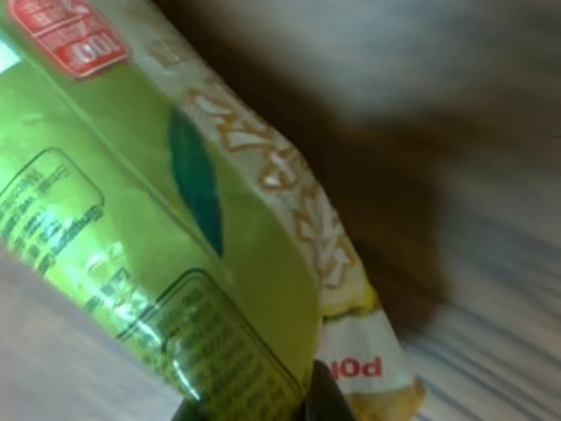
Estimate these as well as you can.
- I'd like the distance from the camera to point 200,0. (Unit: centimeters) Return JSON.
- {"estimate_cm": 11.7}
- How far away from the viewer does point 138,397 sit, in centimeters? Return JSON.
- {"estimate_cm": 17.5}
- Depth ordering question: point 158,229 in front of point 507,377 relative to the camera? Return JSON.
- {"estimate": true}
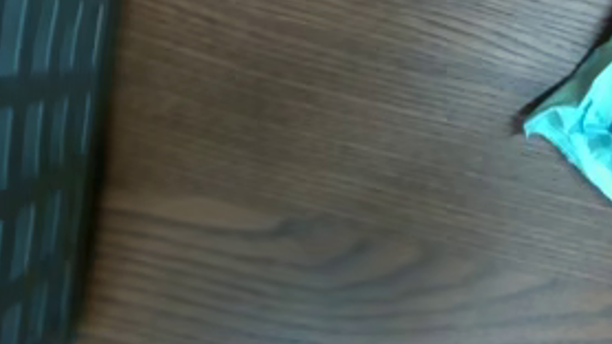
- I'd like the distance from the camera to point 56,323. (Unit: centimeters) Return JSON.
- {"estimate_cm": 33.4}
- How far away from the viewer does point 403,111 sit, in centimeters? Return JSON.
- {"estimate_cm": 33.8}
